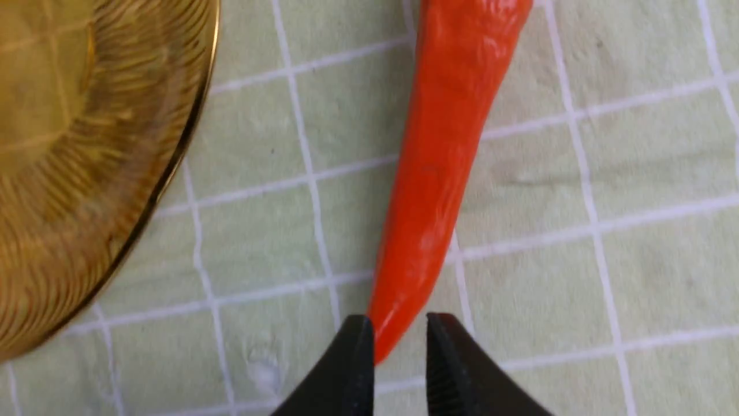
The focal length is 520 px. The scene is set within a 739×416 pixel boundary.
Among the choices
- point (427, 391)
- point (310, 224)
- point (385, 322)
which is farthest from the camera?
point (310, 224)

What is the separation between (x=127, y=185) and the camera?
0.671 ft

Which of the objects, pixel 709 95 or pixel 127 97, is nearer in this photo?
pixel 709 95

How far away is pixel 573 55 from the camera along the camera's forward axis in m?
0.189

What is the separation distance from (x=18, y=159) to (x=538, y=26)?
0.710 feet

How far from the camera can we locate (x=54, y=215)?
0.212 m

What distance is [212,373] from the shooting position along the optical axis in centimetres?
20.9

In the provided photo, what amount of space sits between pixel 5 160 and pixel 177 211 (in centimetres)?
8.1

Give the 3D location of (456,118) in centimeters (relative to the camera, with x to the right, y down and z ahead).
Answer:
(2.4, -3.2, 16.9)

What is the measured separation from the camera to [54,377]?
219mm

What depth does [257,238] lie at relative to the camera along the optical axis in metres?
0.206

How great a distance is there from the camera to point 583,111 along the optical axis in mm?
188

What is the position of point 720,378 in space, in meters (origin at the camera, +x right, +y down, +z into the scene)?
(0.118, 0.056, 0.182)

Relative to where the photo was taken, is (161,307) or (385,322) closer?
(385,322)

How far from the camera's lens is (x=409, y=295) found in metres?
0.178

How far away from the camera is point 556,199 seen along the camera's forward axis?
0.189 metres

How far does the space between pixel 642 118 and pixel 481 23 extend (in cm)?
7.0

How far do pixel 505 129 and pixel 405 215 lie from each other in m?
0.052

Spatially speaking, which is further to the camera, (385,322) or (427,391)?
(385,322)

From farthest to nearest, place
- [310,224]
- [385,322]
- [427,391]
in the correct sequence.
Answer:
[310,224] > [385,322] > [427,391]

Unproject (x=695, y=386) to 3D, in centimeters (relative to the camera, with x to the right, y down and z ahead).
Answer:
(11.0, 5.9, 18.3)

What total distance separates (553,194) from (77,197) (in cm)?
18.6
